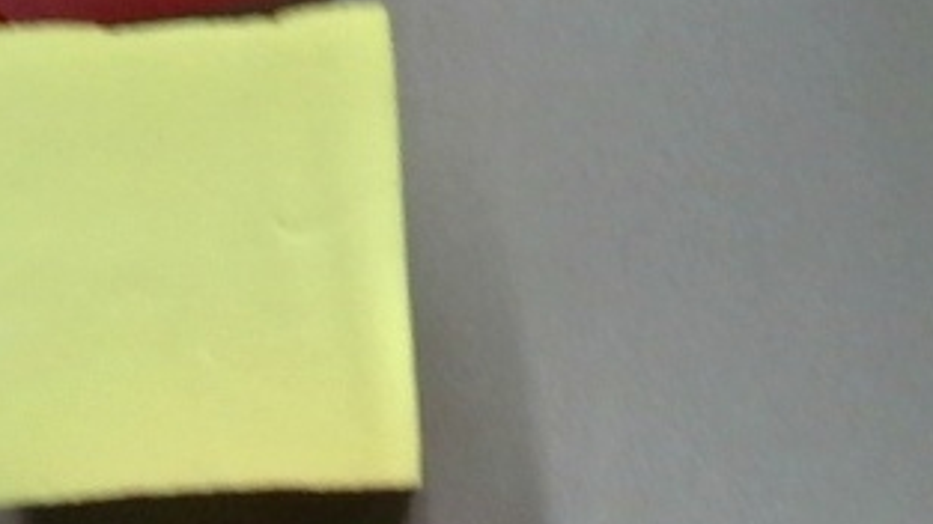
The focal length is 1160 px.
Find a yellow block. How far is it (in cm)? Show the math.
Location: (180, 260)
Opposite edges: (167, 26), (187, 490)
Size in the image = √((187 − 167)² + (490 − 26)²) = 464 px
True size ≈ 6.0 cm
Depth = focal length × true size ÷ size in the image = 1160 × 6.0 ÷ 464 = 15.0 cm
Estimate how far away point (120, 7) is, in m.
0.205
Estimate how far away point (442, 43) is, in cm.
21.0
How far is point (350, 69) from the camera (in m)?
0.150
